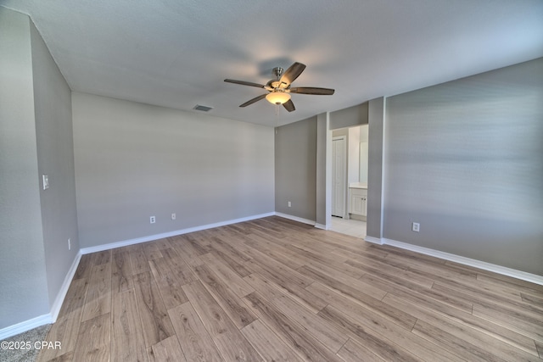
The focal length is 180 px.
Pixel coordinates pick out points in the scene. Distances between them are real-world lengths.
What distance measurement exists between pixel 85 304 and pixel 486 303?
3.81 m

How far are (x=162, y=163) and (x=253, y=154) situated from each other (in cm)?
207

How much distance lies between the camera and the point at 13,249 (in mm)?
1388

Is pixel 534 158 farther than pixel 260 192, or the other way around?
pixel 260 192

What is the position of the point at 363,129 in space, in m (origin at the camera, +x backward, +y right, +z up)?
(-5.25, 2.62, 1.47)

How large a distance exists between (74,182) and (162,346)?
2722mm

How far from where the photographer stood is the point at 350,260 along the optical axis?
2.59 metres

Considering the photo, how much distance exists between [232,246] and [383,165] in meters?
2.86

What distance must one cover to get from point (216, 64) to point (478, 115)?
3277 mm

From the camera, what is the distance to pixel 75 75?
89.1 inches

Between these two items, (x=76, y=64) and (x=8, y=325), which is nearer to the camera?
(x=8, y=325)

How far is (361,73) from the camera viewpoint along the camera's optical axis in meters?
2.26

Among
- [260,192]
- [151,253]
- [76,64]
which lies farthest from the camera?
[260,192]

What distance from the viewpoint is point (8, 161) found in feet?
4.44

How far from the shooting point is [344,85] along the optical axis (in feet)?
8.45

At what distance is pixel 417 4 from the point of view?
4.35 ft

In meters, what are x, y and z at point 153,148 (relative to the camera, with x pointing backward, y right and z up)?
(-3.33, -2.12, 0.58)

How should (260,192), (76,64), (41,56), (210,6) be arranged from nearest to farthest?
(210,6)
(41,56)
(76,64)
(260,192)

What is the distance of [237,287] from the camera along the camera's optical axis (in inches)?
78.3

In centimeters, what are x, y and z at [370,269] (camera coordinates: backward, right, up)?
(-236, 127, -113)

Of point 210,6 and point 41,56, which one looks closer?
point 210,6

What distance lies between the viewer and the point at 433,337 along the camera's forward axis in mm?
1394

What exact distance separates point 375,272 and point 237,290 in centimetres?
168
